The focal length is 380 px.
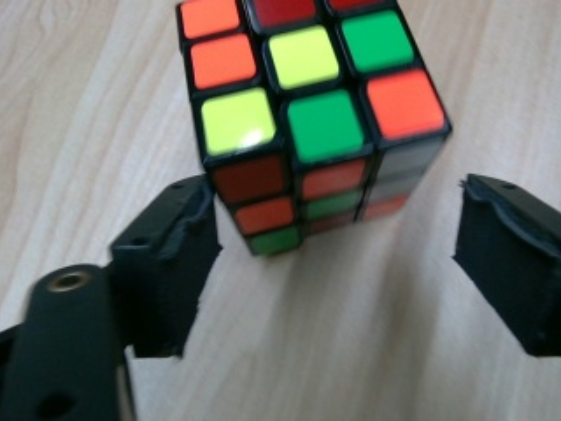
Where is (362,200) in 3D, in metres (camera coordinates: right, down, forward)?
(0.024, -0.003, 0.111)

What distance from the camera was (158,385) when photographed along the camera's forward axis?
4.94 inches

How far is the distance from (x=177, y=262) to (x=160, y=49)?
0.452 feet

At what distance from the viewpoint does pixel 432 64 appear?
0.503ft

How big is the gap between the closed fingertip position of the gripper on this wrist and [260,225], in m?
0.025

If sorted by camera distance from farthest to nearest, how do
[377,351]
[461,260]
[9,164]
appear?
[9,164] → [377,351] → [461,260]

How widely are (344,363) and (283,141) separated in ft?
0.259

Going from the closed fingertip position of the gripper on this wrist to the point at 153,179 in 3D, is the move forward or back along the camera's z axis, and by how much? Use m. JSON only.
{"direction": "forward", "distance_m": 0.042}

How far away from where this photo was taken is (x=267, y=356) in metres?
0.123

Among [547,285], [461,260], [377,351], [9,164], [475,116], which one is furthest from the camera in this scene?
[9,164]

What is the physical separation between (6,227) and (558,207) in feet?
0.670

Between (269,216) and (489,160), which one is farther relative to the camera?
(489,160)

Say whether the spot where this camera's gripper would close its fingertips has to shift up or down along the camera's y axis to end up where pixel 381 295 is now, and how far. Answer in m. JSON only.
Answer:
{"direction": "down", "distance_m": 0.026}

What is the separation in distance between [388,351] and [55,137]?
156 millimetres

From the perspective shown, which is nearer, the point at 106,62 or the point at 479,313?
the point at 479,313

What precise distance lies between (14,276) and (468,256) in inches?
6.09

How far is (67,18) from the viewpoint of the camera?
0.191 metres

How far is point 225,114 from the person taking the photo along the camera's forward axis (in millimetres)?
77

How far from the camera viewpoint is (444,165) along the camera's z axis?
137 mm

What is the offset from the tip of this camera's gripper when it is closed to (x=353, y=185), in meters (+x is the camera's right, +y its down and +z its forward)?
(-0.001, -0.009, -0.014)

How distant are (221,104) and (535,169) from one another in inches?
4.63

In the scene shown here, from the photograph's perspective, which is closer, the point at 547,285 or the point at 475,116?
the point at 547,285

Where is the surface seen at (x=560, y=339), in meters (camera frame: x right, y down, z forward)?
(0.055, 0.025, 0.070)

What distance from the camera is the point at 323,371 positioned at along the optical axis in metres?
0.119

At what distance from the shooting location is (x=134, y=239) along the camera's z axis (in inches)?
2.65

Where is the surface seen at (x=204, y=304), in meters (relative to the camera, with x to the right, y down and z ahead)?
(-0.026, 0.032, 0.132)

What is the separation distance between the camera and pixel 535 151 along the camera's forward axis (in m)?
0.133
